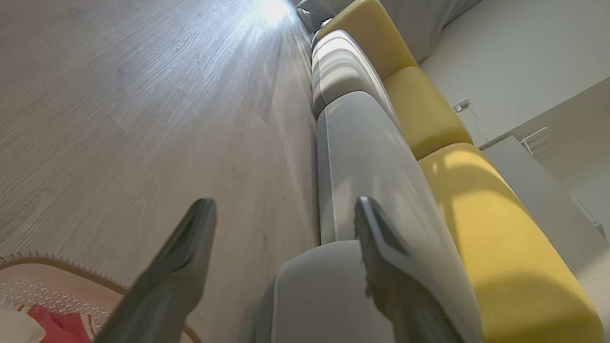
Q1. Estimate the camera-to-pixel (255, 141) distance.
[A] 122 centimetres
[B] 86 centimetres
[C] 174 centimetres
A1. [A]

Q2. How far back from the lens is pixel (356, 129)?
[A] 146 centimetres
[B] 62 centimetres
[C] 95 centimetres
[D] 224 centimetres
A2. [A]

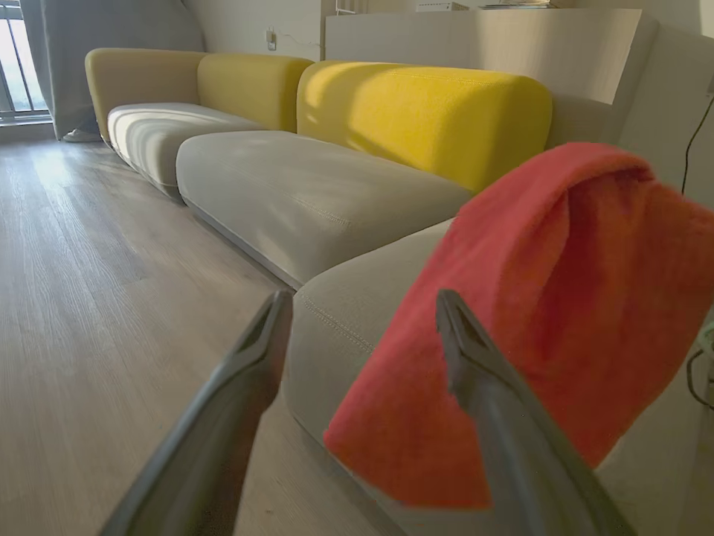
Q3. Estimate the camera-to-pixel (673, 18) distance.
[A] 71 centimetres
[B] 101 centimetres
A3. [B]

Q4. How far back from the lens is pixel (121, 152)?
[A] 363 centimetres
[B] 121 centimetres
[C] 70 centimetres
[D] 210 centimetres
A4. [D]

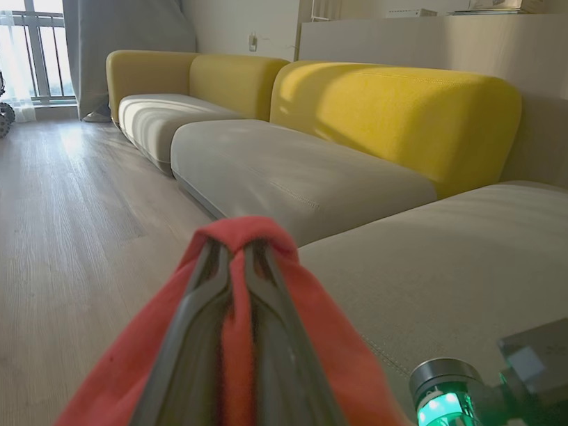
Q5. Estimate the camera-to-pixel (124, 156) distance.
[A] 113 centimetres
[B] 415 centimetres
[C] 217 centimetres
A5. [C]

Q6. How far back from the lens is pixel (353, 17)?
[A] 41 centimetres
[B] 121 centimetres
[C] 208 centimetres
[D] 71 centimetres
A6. [C]

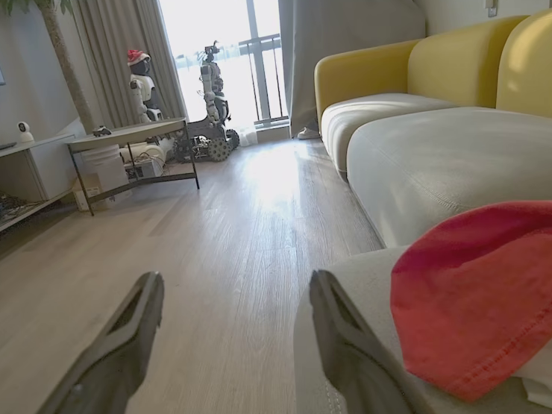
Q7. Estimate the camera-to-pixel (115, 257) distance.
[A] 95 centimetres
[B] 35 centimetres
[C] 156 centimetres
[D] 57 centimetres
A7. [C]

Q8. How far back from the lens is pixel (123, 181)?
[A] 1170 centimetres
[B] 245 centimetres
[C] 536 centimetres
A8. [B]

